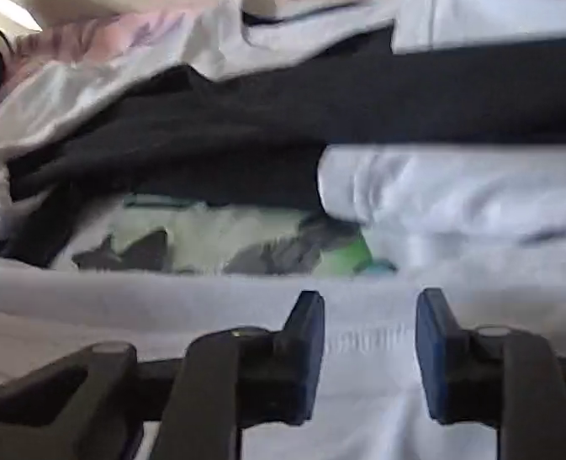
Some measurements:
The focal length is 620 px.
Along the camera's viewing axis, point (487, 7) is 26.1 centimeters out.
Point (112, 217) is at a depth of 32.4 centimeters.
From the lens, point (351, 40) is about 32.5 centimeters away.
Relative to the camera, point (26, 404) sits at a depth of 8.2 centimeters.
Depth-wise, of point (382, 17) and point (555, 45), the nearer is point (555, 45).
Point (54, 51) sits 63.3 centimeters from the camera.
